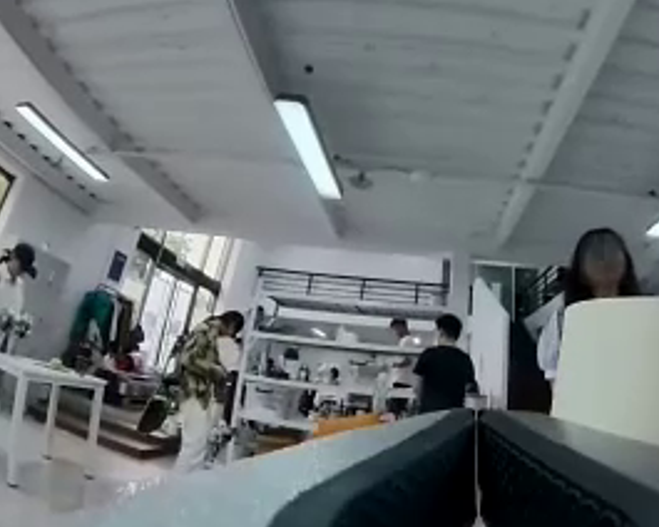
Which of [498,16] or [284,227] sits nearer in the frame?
[498,16]

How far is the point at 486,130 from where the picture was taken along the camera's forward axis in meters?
2.537

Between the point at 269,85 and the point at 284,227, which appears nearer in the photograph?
the point at 269,85

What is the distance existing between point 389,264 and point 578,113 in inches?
158.97

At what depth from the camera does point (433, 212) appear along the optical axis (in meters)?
3.942

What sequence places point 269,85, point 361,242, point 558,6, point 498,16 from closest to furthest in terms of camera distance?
1. point 558,6
2. point 498,16
3. point 269,85
4. point 361,242

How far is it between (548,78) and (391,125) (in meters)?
1.241

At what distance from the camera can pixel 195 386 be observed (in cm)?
303.9

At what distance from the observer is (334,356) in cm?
402.5

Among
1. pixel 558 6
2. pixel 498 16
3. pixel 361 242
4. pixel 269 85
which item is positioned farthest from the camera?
pixel 361 242

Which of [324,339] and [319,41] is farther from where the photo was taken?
[324,339]

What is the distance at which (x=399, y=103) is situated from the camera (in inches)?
99.16

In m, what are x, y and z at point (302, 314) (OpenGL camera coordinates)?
(-0.318, -0.579, -4.460)

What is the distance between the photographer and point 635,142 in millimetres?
2114

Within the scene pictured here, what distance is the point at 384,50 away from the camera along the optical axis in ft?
6.923

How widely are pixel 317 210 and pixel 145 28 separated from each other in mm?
2574

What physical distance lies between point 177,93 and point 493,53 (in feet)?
8.017

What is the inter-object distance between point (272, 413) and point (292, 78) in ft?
9.888

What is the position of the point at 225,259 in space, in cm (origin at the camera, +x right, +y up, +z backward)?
(-176.4, 5.2, -666.8)

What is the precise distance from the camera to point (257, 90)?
2.736 meters

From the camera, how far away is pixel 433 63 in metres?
2.085

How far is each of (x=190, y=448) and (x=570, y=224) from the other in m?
4.223

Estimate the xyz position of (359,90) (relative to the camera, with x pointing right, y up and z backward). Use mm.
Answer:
(156, 1201, -2500)
